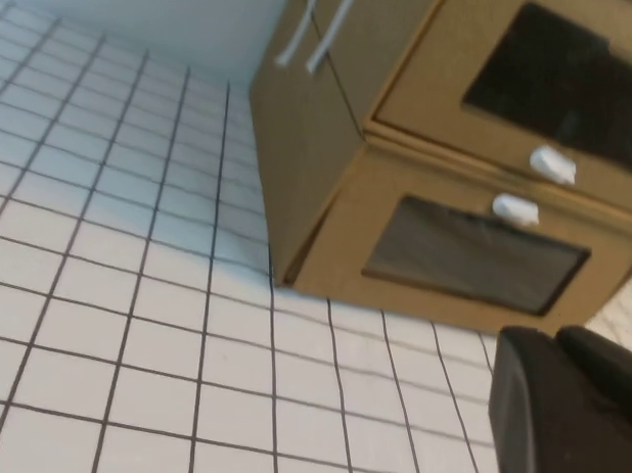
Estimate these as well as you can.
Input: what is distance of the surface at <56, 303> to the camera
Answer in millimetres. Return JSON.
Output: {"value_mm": 367}
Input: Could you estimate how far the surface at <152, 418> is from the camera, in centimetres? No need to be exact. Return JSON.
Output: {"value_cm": 34}
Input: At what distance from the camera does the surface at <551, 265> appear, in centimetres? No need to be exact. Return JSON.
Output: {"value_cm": 49}
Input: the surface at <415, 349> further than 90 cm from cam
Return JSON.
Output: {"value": false}
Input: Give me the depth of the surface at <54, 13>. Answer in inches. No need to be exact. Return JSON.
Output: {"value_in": 26}
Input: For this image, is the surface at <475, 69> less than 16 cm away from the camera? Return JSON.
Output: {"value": false}
